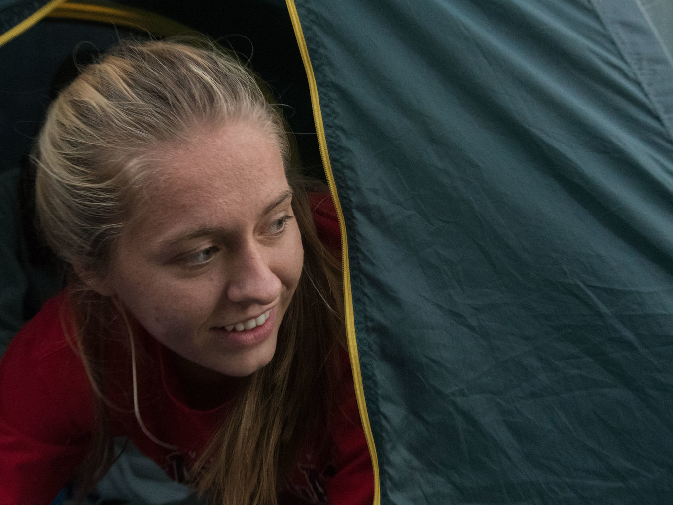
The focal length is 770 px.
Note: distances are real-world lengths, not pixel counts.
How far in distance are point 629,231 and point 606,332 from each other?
142mm

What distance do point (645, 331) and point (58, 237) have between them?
80 centimetres

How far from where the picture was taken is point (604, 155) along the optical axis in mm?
1067

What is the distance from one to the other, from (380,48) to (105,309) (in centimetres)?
56

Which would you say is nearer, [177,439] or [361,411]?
[361,411]

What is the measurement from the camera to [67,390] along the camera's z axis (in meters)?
1.09

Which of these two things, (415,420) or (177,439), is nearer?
(415,420)

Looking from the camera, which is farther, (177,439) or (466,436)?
(177,439)

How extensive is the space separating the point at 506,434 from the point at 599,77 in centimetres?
51

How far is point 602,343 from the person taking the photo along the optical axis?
1.05 m

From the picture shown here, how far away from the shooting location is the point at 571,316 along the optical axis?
3.45 ft

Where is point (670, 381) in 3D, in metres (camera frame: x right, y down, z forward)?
(0.45, 0.17, 1.05)

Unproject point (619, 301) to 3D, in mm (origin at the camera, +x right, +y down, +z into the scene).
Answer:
(381, 65, 1053)

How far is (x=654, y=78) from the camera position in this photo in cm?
111

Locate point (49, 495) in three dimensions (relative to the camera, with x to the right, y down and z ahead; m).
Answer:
(-0.44, 0.37, 1.16)

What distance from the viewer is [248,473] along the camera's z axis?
42.4 inches

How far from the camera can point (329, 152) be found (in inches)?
41.0

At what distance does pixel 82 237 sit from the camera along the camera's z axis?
974 mm

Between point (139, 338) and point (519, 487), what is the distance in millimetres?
581

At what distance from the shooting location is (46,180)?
1017mm

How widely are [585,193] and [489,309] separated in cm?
21
